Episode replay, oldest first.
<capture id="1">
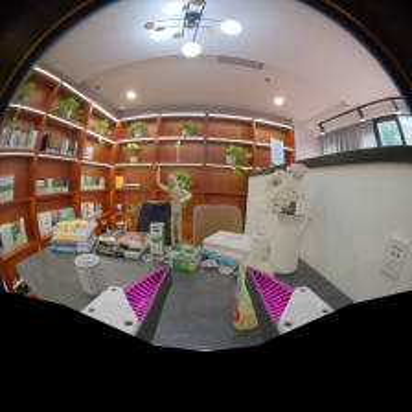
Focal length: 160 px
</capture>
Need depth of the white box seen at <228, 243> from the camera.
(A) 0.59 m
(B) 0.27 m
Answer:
(A)
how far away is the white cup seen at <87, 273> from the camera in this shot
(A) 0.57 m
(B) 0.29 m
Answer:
(B)
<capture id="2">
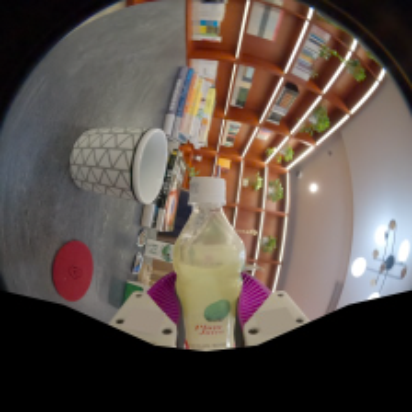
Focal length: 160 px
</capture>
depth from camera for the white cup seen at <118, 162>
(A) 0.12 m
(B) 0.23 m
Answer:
(A)
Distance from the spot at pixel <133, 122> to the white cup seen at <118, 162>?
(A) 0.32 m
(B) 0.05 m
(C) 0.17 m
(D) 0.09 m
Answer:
(C)
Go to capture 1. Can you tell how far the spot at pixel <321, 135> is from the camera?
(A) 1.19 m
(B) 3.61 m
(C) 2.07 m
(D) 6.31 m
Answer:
(C)
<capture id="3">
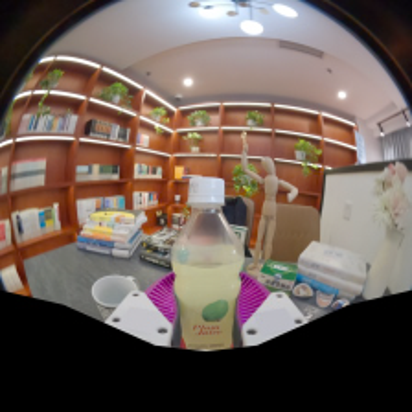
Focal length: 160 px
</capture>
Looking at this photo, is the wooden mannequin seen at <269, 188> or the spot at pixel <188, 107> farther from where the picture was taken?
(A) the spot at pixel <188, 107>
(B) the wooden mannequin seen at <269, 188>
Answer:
(A)
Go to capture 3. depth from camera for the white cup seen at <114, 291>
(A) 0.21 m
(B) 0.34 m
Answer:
(A)
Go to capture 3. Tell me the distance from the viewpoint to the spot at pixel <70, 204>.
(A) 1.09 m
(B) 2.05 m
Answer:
(A)
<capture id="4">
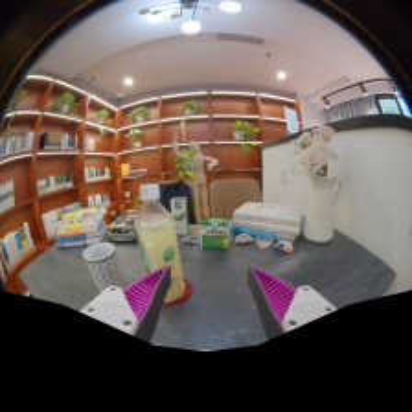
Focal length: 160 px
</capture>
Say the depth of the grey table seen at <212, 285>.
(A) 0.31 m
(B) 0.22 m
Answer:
(A)
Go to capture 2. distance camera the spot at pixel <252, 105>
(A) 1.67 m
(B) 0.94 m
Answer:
(A)
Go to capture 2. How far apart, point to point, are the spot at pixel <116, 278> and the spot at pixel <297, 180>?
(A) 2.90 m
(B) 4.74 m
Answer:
(A)
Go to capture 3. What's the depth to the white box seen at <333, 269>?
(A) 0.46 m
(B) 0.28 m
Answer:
(B)
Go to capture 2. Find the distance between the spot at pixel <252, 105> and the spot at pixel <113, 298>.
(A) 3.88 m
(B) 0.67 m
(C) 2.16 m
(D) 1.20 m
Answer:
(C)
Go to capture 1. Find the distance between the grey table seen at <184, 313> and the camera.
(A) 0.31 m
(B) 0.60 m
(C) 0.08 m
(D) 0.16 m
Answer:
(A)
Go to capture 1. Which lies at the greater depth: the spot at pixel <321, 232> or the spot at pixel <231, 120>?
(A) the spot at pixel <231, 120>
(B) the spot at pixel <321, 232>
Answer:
(A)
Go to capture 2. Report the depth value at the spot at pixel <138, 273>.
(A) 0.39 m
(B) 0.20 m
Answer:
(A)
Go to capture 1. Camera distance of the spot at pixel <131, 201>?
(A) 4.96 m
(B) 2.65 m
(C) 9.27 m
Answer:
(B)
